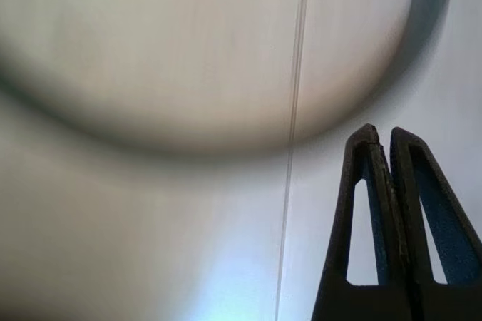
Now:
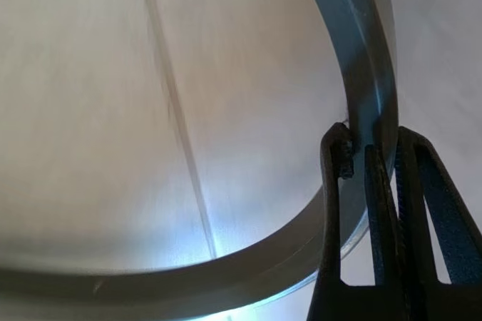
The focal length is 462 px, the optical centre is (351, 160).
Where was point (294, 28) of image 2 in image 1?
[380, 14]
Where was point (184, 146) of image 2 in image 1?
[289, 92]
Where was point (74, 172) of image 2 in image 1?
[211, 103]
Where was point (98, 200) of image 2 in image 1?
[218, 129]
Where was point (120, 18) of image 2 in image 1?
out of view
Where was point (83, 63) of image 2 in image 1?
[247, 22]
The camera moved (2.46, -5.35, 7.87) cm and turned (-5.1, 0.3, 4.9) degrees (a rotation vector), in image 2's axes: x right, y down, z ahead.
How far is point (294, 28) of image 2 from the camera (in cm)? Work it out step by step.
In image 1: (380, 14)
Lens distortion: small
With the camera's turn undone = (380, 14) rotated by (5.1, -0.3, -4.9) degrees = (364, -35)
Disparity in x = 364 - 294 = 70 px
Pixels from centre = 364 - 351 = 13 px
Depth = (focal length · move right - pixels from centre · move ahead) / disparity = (462 · 2.46 - 13 · 7.87) / 70 = (1136.52 - 102.31) / 70 = 1034.21 / 70 = 14.8 cm
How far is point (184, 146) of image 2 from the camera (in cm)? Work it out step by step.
In image 1: (289, 92)
Lens distortion: small
With the camera's turn undone = (289, 92) rotated by (5.1, -0.3, -4.9) degrees = (278, 55)
Disparity in x = 278 - 184 = 94 px
Pixels from centre = 278 - 351 = -73 px
Depth = (focal length · move right - pixels from centre · move ahead) / disparity = (462 · 2.46 - (-73) · 7.87) / 94 = (1136.52 - (-574.51)) / 94 = 1711.03 / 94 = 18.2 cm
